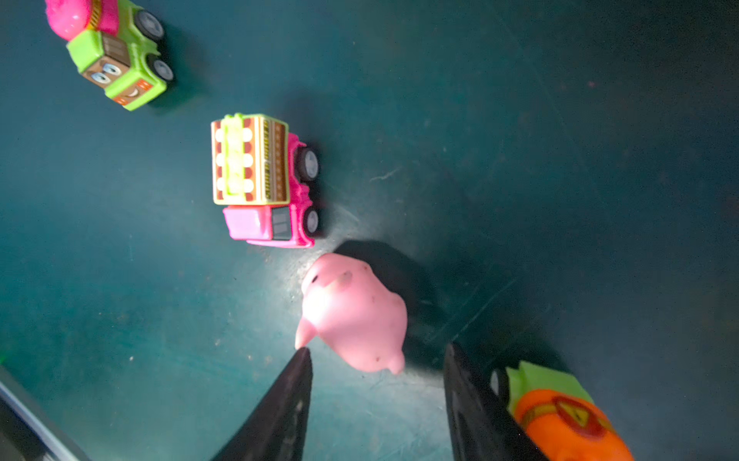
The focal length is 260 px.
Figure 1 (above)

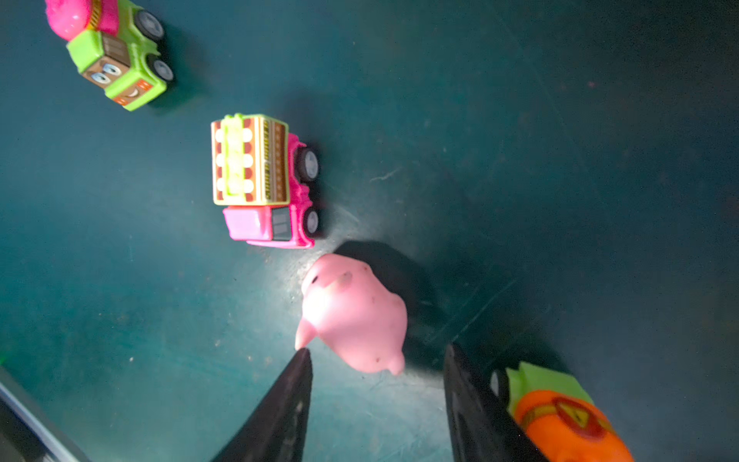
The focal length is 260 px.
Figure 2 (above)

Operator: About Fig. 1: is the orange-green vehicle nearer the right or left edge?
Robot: left
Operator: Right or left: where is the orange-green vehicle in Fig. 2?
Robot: left
